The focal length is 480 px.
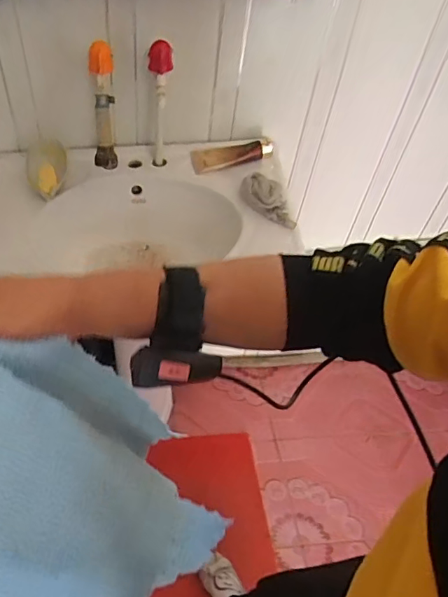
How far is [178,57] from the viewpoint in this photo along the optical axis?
0.956 m

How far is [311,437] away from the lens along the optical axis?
1.487 metres

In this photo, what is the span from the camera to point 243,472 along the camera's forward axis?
1402mm

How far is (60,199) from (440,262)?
2.637 feet

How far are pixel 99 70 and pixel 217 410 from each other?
1026 mm

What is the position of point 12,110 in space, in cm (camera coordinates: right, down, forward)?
(-42.4, -37.2, 93.5)

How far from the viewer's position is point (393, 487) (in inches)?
56.25

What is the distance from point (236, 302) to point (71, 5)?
0.700m

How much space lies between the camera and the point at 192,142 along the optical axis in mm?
1087

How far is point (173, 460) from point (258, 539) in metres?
0.311

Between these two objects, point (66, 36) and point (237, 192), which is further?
point (237, 192)

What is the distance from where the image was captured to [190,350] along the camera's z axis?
1.237 ft

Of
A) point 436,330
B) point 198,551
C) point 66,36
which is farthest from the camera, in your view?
point 66,36

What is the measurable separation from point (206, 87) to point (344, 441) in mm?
1054

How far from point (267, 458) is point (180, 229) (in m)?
0.768

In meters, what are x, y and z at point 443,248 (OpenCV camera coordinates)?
(0.134, -0.030, 0.330)

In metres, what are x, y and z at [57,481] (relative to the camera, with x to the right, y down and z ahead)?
(-0.116, 0.127, 0.314)

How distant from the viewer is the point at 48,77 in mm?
918

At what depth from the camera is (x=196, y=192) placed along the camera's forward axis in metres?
1.018

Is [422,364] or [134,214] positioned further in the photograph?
[134,214]

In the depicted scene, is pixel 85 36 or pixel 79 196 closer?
pixel 85 36

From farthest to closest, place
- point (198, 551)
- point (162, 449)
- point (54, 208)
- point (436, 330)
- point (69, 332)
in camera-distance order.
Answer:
point (162, 449)
point (54, 208)
point (198, 551)
point (69, 332)
point (436, 330)

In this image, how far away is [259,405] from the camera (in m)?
1.526
